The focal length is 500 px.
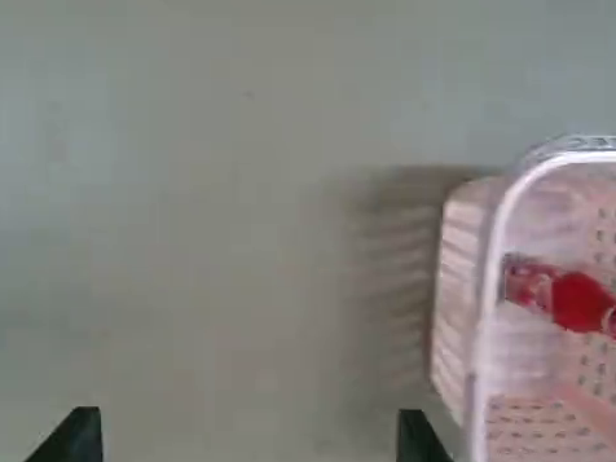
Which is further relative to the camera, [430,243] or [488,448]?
[430,243]

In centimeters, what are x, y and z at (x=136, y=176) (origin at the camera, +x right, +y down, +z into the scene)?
(-17.2, -5.4, 49.6)

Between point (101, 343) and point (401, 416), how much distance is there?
1.495 ft

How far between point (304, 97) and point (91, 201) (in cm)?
23.7

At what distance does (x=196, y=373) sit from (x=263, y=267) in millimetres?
136

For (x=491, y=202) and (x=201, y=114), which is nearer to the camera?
(x=491, y=202)

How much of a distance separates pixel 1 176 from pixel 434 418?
0.520 metres

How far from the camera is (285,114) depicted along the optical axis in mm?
502

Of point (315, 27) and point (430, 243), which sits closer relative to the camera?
point (315, 27)

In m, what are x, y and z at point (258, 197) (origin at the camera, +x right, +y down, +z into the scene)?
(-0.051, -0.034, 0.509)

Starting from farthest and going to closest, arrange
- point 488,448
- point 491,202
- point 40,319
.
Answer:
point 40,319
point 488,448
point 491,202

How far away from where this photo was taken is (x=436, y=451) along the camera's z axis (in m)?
0.112

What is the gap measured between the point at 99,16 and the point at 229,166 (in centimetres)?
18.8

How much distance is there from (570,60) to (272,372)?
43.9 cm

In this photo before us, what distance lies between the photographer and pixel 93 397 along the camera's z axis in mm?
518

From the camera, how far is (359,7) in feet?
1.628

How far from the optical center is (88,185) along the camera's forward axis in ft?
1.616

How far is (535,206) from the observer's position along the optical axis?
53.2 centimetres

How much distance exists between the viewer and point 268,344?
528mm

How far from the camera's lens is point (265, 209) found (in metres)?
0.511

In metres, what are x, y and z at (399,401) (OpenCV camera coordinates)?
(0.099, 0.187, 0.547)

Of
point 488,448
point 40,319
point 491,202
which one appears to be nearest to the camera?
point 491,202

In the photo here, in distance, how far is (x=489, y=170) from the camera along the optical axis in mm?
525
